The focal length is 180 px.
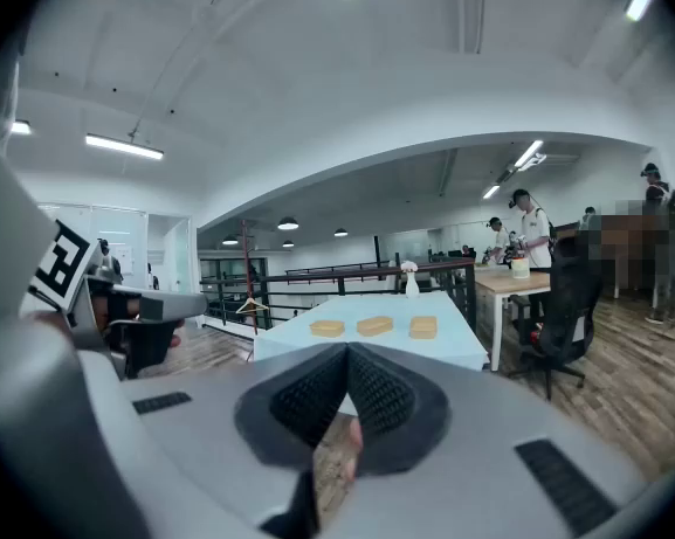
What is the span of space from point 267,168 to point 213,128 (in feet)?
5.112

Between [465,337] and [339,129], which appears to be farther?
[339,129]

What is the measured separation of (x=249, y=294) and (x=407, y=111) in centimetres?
271.6

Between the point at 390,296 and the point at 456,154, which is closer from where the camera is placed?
the point at 390,296

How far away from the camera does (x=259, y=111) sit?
2.244m

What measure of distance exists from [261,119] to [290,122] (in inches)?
30.07

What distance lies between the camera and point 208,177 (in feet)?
10.151

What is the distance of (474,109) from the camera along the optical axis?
103.7 centimetres

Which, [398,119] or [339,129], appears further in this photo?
[339,129]

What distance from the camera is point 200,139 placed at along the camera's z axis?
7.625ft

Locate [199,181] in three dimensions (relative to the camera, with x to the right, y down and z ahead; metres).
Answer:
(-3.079, -1.863, 3.085)

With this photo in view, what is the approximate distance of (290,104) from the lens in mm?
2009

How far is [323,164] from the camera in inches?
71.00

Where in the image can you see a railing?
[326,270]

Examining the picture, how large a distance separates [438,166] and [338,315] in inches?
200.14

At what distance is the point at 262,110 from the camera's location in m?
2.237

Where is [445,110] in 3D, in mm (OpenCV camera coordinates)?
(1063, -1574, 1177)

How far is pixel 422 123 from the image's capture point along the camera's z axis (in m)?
1.295
